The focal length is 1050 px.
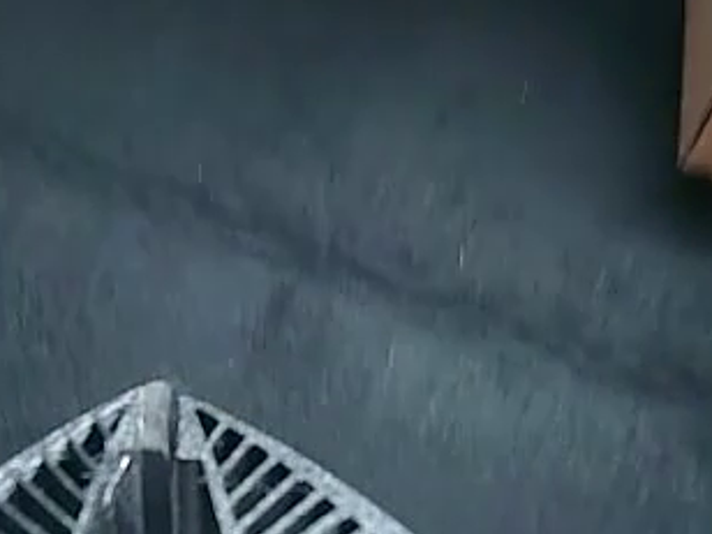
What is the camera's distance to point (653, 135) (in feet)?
1.109

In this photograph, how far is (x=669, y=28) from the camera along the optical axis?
36.5 cm

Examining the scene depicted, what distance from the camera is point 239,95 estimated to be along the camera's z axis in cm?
32.4

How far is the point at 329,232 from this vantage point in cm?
30.0

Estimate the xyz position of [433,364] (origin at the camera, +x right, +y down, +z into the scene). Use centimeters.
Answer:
(2.0, 2.6, 28.3)

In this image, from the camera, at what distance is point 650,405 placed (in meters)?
0.286

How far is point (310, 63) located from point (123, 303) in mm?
105

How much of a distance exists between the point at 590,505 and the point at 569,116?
0.413ft

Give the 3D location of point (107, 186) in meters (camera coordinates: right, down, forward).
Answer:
(-0.072, -0.023, 0.299)

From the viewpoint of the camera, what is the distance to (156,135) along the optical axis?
0.311 metres

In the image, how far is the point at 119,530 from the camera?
0.362 ft

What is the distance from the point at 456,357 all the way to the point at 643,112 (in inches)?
4.42

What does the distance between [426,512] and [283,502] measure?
16.1cm

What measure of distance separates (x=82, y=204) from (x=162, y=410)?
0.606ft

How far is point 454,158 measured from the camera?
32.2 centimetres

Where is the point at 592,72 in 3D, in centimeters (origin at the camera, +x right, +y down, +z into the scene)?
(7.6, -6.3, 34.9)

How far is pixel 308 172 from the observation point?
0.311 meters

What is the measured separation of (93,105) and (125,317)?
0.075 m
